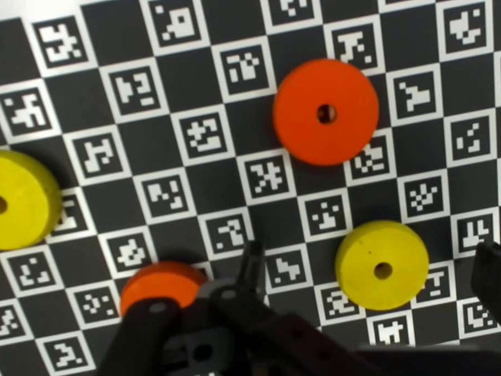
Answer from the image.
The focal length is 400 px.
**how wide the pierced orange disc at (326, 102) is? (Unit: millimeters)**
36

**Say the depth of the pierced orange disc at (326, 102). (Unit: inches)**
5.5

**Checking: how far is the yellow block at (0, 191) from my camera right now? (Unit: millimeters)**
142

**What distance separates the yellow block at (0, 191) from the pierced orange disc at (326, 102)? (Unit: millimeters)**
118

